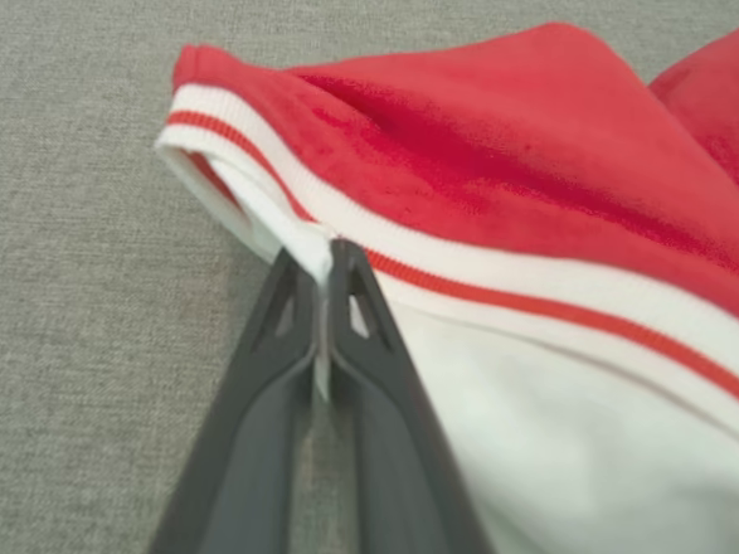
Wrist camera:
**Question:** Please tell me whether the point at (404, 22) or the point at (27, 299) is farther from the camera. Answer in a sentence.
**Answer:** I think the point at (404, 22).

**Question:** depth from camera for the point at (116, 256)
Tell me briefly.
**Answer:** About 153 mm from the camera.

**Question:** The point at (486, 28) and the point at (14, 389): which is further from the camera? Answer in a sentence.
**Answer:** The point at (486, 28) is further away.

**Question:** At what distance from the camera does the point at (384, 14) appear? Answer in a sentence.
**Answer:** It's about 229 mm away.

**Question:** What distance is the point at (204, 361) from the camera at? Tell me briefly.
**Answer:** Depth: 141 mm.

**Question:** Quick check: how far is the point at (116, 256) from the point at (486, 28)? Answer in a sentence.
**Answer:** The distance is about 159 mm.

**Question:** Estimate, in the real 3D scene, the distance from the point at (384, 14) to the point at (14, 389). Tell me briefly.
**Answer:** Somewhere around 180 mm.

